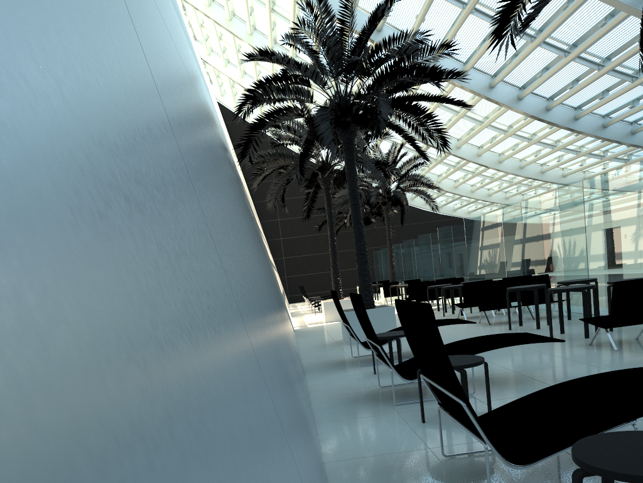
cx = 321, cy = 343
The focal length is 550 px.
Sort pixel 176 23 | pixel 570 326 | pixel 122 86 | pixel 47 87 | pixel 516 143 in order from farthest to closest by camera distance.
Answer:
pixel 516 143 → pixel 570 326 → pixel 176 23 → pixel 122 86 → pixel 47 87

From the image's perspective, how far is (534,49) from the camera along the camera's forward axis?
1403 centimetres

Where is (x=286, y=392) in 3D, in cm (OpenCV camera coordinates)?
(-18, 25, 275)

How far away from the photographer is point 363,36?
32.4ft

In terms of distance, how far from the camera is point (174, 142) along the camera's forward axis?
5.60 feet

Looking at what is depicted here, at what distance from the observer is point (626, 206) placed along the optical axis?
9516 millimetres

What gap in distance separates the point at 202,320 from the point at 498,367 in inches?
246

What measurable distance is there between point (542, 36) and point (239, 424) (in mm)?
15508

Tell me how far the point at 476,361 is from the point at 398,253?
2377cm

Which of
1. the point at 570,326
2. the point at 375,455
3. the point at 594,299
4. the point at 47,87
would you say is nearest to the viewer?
the point at 47,87

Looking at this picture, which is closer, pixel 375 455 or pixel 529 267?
pixel 375 455

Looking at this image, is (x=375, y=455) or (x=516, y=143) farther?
(x=516, y=143)

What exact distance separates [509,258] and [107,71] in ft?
45.2

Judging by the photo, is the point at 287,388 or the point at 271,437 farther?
the point at 287,388

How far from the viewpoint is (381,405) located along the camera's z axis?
556 cm

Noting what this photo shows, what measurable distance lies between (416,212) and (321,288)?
7909 millimetres

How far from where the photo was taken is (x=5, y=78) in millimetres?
500

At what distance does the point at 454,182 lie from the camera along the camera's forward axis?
29097 mm

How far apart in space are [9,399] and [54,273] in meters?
0.16

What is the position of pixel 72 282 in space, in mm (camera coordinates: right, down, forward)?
(-221, -54, 485)

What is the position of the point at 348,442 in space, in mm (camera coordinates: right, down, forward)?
(218, 808, 4478)

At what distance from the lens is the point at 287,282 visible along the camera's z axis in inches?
1402

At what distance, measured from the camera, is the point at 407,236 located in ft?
118
